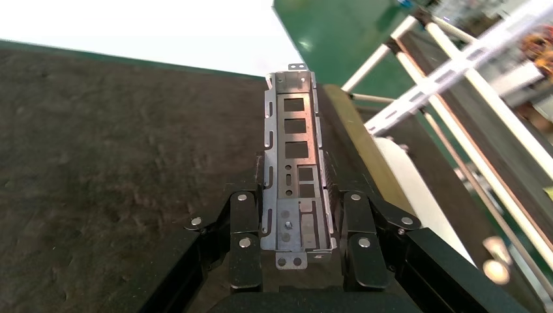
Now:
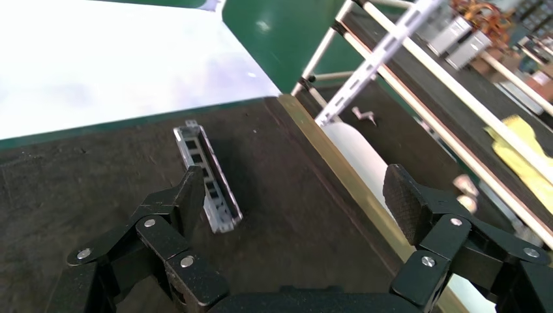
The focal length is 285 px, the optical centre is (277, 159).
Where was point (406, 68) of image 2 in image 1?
[463, 102]
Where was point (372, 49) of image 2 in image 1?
[426, 74]
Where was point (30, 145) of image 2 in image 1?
out of view
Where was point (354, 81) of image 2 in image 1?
[416, 92]
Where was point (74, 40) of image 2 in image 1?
out of view
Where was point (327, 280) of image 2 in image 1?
out of view
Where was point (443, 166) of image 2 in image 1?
[474, 221]
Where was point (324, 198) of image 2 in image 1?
hidden
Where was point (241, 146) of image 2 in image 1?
hidden
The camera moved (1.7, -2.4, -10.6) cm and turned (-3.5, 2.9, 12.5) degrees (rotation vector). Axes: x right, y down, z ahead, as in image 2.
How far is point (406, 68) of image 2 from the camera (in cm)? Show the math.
Same point in image 1: (463, 102)
Lens distortion: small
Without the rotation = (463, 102) rotated by (3.5, -2.9, -12.5) degrees = (428, 49)
Parallax in x = 428 - 406 = 22 px
Pixels from centre = 428 - 277 = 151 px
Depth = (focal length * move right - pixels from centre * move ahead) / parallax = (285 * 1.7 - 151 * (-10.6)) / 22 = (484.5 - (-1600.6)) / 22 = 2085.1 / 22 = 94.8 cm
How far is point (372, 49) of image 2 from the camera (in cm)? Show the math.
Same point in image 1: (426, 74)
Lens distortion: small
Without the rotation = (426, 74) rotated by (3.5, -2.9, -12.5) degrees = (388, 28)
Parallax in y = 28 - 49 = -21 px
Pixels from centre = 28 - 159 = -131 px
Depth = (focal length * move down - pixels from centre * move ahead) / parallax = (285 * (-2.4) - (-131) * (-10.6)) / (-21) = (-684 - 1388.6) / (-21) = -2072.6 / (-21) = 98.7 cm
